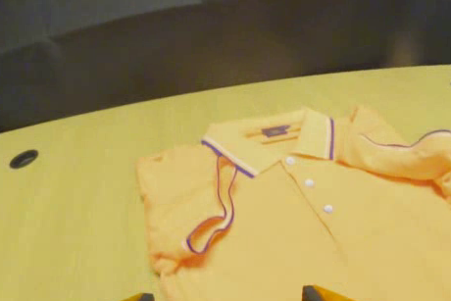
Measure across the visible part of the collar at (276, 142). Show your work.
Physical size: about 15.1 cm
Opposite edges: (217, 153), (335, 132)
Size in the image = sqrt((335 - 217)^2 + (153 - 132)^2) = 120 px
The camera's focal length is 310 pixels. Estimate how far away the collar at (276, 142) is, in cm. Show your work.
Depth = focal length * physical size / size in the image = 310 * 15.1 / 120 = 39.0 cm
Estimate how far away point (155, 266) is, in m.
0.24
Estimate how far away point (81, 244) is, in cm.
27.5
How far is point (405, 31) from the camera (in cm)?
59.6
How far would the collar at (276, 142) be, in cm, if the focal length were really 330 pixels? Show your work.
Depth = focal length * physical size / size in the image = 330 * 15.1 / 120 = 41.5 cm
